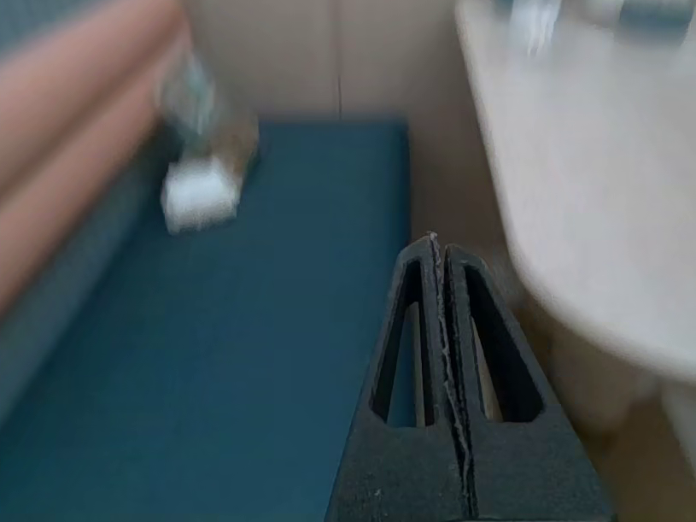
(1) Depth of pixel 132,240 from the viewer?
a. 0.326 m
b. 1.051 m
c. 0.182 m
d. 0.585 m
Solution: b.
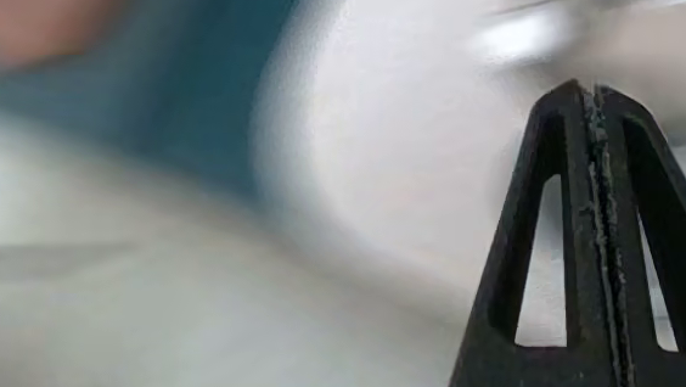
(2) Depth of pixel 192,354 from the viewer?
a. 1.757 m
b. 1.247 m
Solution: a.
